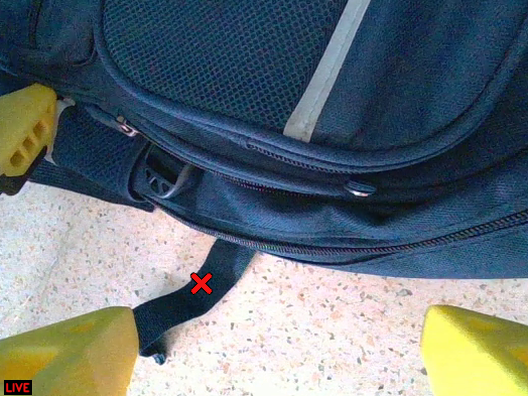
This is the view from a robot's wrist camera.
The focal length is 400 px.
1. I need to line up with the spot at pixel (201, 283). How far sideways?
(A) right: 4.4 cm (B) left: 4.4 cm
B
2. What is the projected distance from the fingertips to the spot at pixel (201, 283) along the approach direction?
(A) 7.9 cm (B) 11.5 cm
B
